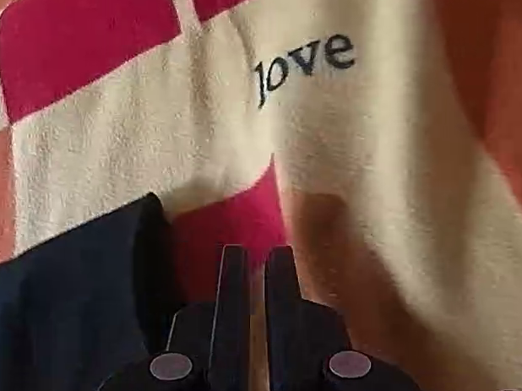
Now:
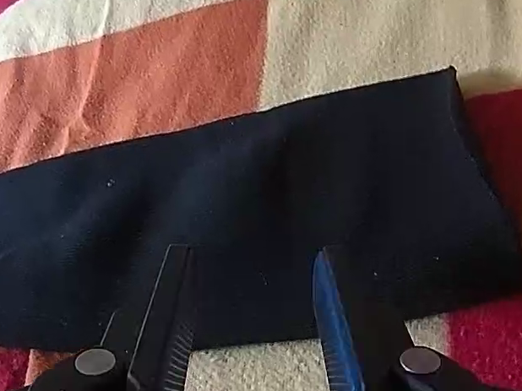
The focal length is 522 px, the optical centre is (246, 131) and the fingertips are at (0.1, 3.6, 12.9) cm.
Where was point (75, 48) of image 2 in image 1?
out of view
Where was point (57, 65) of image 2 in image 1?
out of view
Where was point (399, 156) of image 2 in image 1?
[102, 302]
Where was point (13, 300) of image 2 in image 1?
out of view
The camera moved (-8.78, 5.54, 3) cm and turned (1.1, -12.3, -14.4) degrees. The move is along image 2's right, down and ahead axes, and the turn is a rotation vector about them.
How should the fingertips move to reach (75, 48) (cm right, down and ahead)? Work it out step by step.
Same point in image 1: out of view, so can't triangulate
Depth ≈ 34.5 cm
Right of the camera ≈ -11.8 cm
Down from the camera ≈ -5.8 cm
Offset = (right, down, depth) - fingertips = (-11.8, -5.8, 34.5) - (0.1, 3.6, 12.9) = (-11.9, -9.4, 21.6) cm
Would the fingertips close on that exact spot? no
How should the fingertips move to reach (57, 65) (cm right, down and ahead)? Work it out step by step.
Same point in image 1: out of view, so can't triangulate
Depth ≈ 34.6 cm
Right of the camera ≈ -13.3 cm
Down from the camera ≈ -4.6 cm
Offset = (right, down, depth) - fingertips = (-13.3, -4.6, 34.6) - (0.1, 3.6, 12.9) = (-13.4, -8.2, 21.7) cm
Would the fingertips close on that exact spot? no
